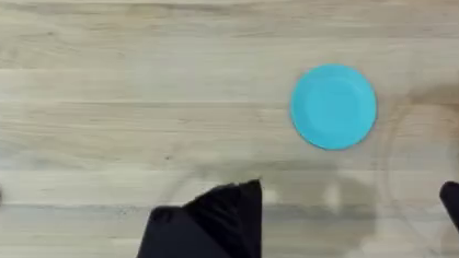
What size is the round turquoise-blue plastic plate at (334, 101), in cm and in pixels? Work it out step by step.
Physical span: about 11.5 cm
Edge pixels: (290, 107), (376, 107)
Apparent span = 376 - 290 = 86 px
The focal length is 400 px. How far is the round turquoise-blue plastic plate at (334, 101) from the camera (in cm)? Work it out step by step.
Distance = focal length * physical span / apparent span = 400 * 11.5 / 86 = 53.5 cm
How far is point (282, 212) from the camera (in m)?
0.534
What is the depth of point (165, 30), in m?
0.547
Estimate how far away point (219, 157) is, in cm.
53.7
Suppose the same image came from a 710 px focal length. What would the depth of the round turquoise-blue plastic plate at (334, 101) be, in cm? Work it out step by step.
Distance = focal length * physical span / apparent span = 710 * 11.5 / 86 = 94.9 cm
